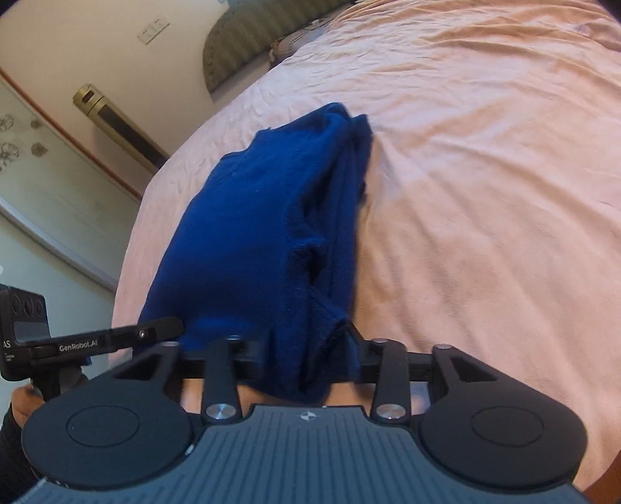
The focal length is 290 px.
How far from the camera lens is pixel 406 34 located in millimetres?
360

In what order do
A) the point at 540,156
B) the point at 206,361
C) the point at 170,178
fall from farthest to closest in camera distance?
the point at 170,178 > the point at 540,156 > the point at 206,361

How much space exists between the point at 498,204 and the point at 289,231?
0.13m

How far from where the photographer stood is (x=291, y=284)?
0.14 meters

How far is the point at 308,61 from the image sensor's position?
0.53 m

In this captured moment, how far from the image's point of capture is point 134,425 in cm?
4.2

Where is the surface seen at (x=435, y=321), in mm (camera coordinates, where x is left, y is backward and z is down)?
(-68, -140, 33)

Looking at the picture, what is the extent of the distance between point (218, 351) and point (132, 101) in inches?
66.10

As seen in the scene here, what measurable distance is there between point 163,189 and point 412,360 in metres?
0.63

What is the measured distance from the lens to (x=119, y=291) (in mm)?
418

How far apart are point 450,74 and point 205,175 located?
0.39 meters

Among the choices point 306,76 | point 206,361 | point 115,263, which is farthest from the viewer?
point 115,263

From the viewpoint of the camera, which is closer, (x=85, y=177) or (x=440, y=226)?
(x=440, y=226)

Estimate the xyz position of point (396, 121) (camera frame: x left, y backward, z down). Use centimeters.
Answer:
(-8.4, -24.2, -13.1)

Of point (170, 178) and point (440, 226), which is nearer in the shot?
point (440, 226)

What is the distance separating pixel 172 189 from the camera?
0.53 meters

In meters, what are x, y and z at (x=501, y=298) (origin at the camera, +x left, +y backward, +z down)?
(-0.099, -0.123, 0.020)

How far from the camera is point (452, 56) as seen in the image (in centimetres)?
25.7

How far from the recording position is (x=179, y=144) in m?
1.44

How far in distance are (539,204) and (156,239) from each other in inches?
19.12

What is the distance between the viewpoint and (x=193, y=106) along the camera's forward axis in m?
1.34

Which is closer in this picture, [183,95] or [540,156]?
[540,156]

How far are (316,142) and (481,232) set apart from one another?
0.458 feet
